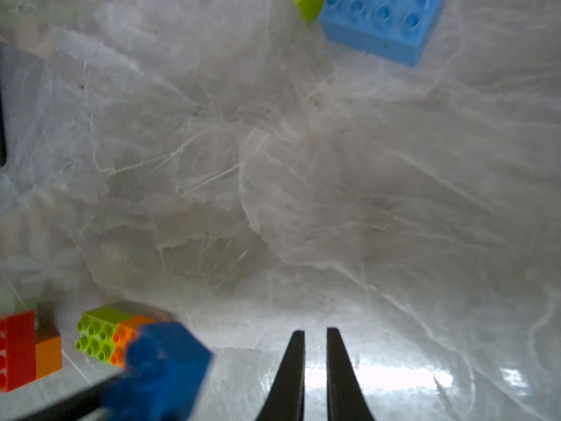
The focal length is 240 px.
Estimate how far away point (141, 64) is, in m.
0.226
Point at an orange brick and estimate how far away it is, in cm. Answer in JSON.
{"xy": [47, 344], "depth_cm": 24.6}
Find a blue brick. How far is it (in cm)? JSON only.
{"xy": [155, 393], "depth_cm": 8.7}
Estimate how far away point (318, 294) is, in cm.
15.9
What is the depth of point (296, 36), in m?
0.171
